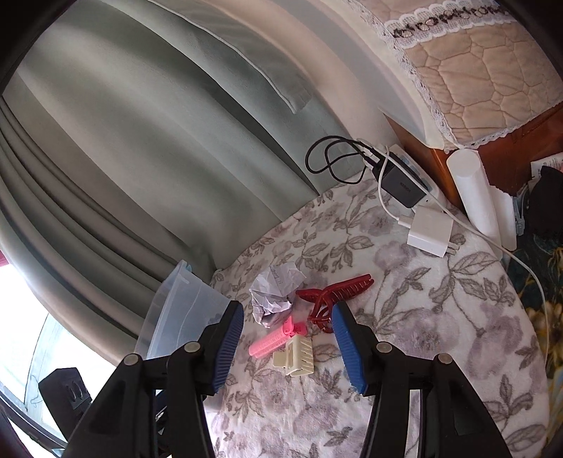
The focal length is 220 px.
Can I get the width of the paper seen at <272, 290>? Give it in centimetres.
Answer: 6.6
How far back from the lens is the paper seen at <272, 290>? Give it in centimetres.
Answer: 29.9
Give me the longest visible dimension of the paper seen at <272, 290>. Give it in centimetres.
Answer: 10.1
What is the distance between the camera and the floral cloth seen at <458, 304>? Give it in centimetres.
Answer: 15.9
